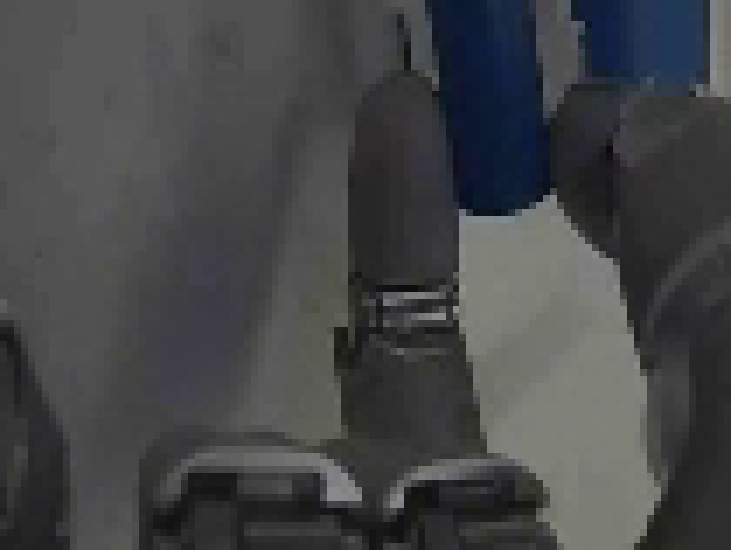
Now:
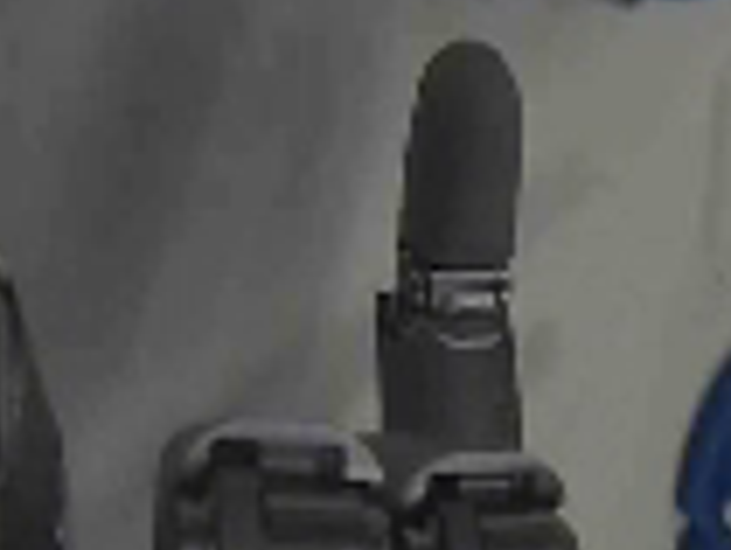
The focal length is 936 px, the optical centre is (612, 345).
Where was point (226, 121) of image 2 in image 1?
[144, 315]
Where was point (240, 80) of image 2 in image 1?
[155, 268]
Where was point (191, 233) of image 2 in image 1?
[117, 437]
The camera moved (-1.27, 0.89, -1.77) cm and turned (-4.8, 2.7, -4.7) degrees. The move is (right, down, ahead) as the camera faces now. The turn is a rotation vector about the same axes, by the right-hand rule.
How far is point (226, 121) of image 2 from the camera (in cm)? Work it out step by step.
Match in image 1: (144, 315)
Lens distortion: too large to triangulate
Depth ≈ 14.7 cm
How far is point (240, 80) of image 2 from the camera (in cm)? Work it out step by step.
Match in image 1: (155, 268)
Lens distortion: too large to triangulate
Depth ≈ 14.6 cm
